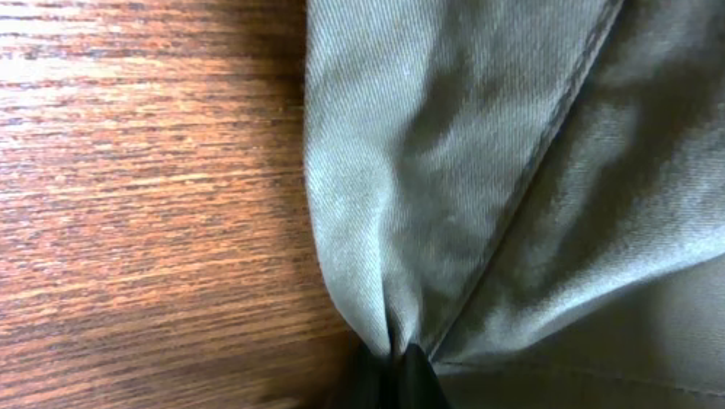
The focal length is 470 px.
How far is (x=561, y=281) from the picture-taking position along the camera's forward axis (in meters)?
0.094

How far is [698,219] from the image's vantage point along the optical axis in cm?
9.1

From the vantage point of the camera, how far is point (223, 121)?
69mm

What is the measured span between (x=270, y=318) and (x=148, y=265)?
2.3 centimetres

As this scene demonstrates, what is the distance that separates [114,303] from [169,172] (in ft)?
0.075

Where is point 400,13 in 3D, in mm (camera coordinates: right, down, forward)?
(6, -29, 71)

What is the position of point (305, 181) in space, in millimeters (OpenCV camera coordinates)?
(-9, -4, 76)

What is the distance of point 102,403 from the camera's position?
0.081m

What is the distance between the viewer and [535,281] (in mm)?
94

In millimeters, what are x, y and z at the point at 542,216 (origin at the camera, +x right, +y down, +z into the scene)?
(36, 2, 91)

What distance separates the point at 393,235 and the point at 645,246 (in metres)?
0.052

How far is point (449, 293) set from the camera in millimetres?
95

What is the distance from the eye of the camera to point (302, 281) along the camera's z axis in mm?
84

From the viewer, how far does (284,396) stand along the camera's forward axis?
0.307 ft

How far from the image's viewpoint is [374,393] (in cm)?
7.4

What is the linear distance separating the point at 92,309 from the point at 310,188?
37 millimetres

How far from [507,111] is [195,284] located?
0.060m

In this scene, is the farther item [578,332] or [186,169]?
[578,332]

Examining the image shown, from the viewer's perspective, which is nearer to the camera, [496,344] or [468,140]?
[468,140]

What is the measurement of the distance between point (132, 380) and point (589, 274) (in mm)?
87

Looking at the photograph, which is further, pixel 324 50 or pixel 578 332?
pixel 578 332
